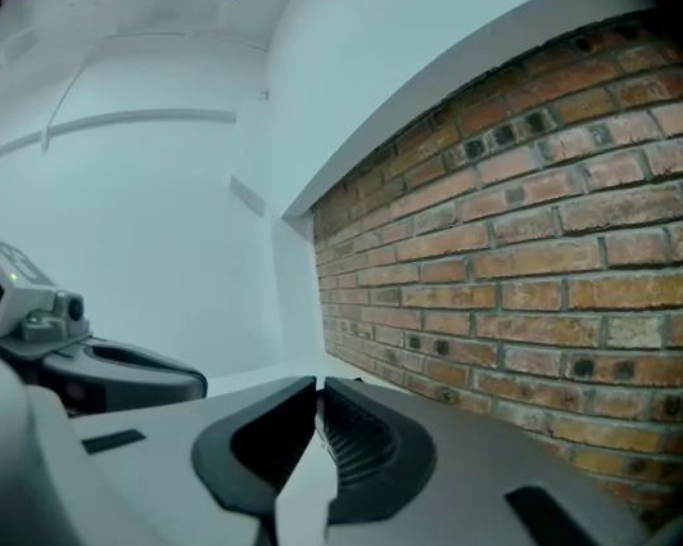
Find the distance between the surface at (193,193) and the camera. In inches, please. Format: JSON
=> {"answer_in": 29.5}
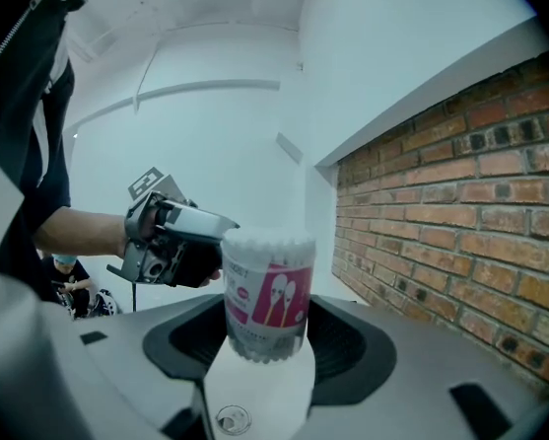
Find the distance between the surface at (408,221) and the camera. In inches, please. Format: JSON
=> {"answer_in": 15.4}
